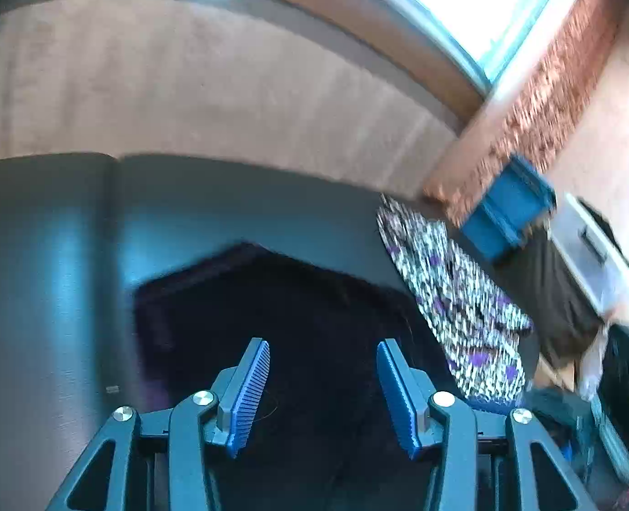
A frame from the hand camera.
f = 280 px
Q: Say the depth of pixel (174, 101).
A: About 0.493 metres.
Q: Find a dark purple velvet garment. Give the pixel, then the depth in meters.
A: (292, 316), 0.284 metres
